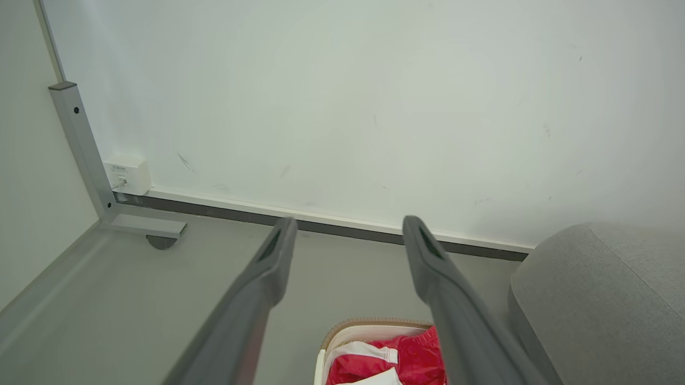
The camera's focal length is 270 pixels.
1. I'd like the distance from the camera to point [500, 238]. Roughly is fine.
0.84 meters
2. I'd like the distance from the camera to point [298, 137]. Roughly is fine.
0.67 meters
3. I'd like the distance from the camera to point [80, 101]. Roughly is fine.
0.49 meters
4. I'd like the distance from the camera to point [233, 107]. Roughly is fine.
0.63 meters
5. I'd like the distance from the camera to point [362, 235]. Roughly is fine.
0.83 meters
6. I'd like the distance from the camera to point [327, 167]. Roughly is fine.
0.71 meters
